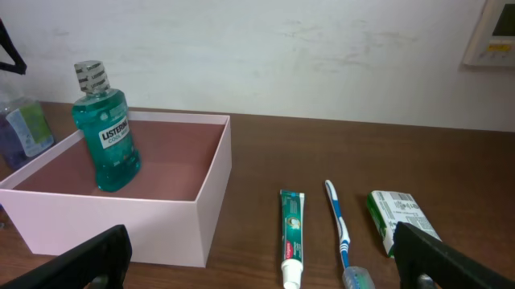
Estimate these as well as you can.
Operator: Based on the photo, which is closer to the gripper's fingertips: the teal Listerine mouthwash bottle at (x=99, y=111) or the toothpaste tube at (x=292, y=267)?
Robot: toothpaste tube
Operator: Where is the teal Listerine mouthwash bottle at (x=99, y=111) relative to the toothbrush at (x=331, y=192) in the image, left or right?
Robot: left
Operator: Does a forward translation of 0.33 m leave the gripper's fingertips short of the point level with the toothbrush at (x=331, y=192)?
Robot: Nope
